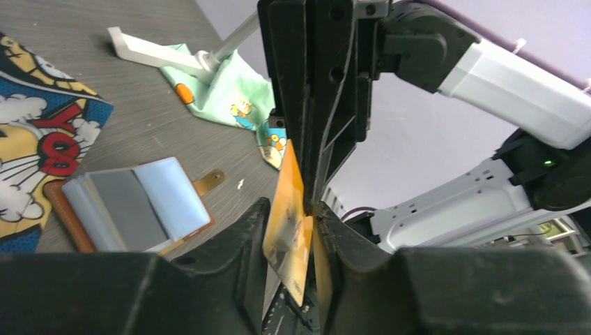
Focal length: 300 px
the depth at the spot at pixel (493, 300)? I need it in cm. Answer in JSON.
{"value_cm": 3.1}
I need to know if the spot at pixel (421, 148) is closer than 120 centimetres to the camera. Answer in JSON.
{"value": true}
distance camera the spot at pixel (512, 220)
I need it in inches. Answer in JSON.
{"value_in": 15.1}
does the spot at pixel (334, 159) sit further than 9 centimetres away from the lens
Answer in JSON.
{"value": true}
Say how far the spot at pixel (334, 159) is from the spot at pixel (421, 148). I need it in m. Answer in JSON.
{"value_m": 0.575}
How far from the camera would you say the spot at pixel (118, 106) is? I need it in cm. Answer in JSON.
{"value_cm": 36.6}
